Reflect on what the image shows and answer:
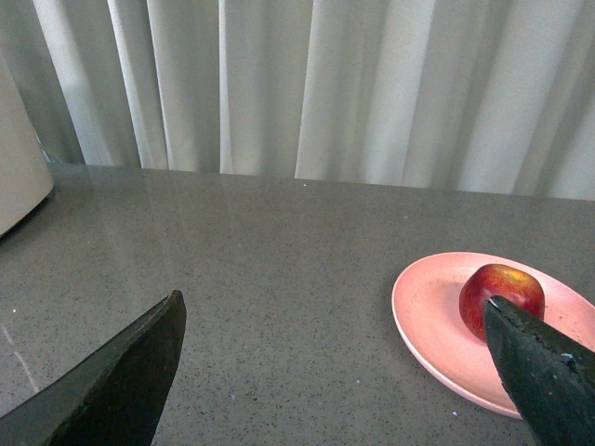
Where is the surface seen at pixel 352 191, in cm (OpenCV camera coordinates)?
(10.7, -7.0, 70.9)

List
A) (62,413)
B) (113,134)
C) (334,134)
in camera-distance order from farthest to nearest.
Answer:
1. (113,134)
2. (334,134)
3. (62,413)

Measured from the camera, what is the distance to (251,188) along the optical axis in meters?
0.720

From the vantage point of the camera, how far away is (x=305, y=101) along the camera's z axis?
0.642 m

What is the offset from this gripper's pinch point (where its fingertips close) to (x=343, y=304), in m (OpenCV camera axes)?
(0.046, 0.069, 0.339)

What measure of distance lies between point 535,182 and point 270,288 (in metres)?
0.565

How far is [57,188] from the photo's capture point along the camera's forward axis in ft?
2.344

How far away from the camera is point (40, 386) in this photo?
0.345m

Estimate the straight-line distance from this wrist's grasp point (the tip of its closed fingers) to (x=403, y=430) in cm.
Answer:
26.8

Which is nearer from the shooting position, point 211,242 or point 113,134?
point 211,242

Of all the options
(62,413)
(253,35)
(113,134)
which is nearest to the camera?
(62,413)

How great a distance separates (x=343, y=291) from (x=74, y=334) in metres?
0.307

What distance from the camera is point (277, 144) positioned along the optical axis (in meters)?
0.728

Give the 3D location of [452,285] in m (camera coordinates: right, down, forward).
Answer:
(0.195, 0.072, 0.464)

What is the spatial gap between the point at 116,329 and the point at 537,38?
0.713 metres

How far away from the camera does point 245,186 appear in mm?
728

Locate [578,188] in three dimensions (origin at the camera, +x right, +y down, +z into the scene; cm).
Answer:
(52.7, -7.5, 68.6)

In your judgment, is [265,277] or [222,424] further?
[265,277]

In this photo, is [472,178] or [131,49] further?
[472,178]

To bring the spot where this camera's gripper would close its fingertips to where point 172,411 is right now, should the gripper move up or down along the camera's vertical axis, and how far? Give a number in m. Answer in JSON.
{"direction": "down", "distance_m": 0.139}

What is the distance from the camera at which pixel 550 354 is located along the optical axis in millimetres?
75

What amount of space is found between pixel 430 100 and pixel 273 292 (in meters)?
0.426

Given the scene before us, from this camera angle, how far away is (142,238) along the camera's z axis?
22.18 inches

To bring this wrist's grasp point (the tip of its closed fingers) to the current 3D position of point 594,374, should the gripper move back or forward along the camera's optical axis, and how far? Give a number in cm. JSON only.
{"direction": "back", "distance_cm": 3.3}

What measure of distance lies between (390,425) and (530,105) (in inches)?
22.34

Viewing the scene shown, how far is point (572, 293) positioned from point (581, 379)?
0.451m

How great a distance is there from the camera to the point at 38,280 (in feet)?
1.569
